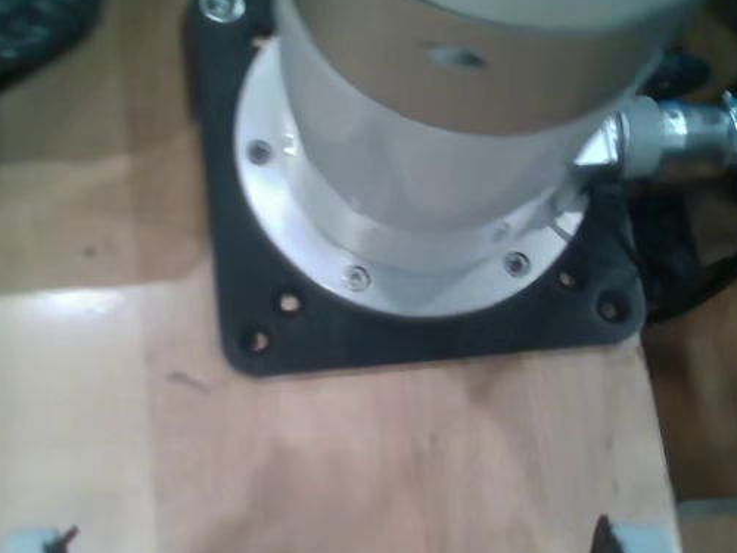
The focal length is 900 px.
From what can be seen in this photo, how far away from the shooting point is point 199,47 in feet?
1.056

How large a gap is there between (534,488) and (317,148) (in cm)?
14.1

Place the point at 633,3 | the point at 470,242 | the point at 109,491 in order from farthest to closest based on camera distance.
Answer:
the point at 109,491, the point at 470,242, the point at 633,3

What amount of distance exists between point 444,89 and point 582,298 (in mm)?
165

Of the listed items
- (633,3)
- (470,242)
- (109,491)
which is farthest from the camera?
(109,491)

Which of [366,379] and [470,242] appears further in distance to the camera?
[366,379]

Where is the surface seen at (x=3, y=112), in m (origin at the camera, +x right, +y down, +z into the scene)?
(-0.126, -0.056, 0.314)

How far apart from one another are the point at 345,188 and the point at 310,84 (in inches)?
1.24

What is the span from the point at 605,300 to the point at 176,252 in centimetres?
15.0

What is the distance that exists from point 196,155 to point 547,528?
0.574 ft

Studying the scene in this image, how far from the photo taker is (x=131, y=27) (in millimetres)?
328

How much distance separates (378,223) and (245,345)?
82mm

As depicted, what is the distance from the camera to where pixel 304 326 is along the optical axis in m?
0.302

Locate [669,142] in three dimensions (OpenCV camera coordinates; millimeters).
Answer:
(95, -42, 287)

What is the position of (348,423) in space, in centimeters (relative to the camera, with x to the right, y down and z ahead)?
(-0.7, 4.9, 30.0)

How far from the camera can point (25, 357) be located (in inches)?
11.52

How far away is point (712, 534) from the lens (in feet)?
3.488

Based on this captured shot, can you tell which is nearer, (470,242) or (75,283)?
(470,242)

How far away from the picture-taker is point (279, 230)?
0.297m

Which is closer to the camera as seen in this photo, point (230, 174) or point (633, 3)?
point (633, 3)

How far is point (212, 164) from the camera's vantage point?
31.2cm

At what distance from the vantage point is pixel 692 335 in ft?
3.857

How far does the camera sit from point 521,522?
0.977 feet
